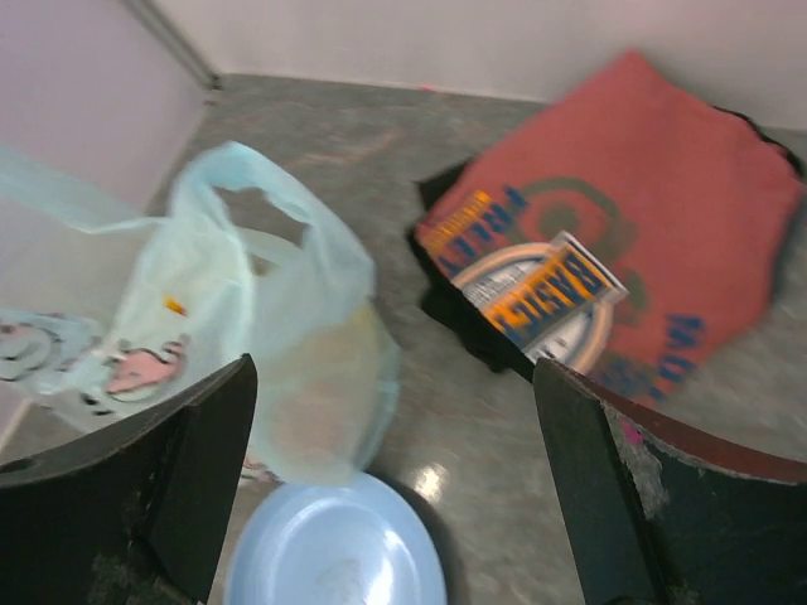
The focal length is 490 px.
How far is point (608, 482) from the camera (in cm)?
9.8
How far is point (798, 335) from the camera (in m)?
0.370
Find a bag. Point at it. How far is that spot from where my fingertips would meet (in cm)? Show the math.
Where the fingertips would meet: pixel (394, 372), depth ~ 14.9 cm
Bag: pixel (607, 242), depth ~ 38.7 cm
Forward = object depth - fingertip depth = 38.7 - 14.9 = 23.8 cm
Right of the fingertips ~ 16.4 cm
Down from the fingertips ~ -6.9 cm
Distance = sqrt(forward**2 + right**2 + down**2) = sqrt(23.8**2 + 16.4**2 + (-6.9)**2) = 29.7 cm
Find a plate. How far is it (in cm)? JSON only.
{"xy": [348, 545], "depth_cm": 42.6}
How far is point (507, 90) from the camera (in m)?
0.544
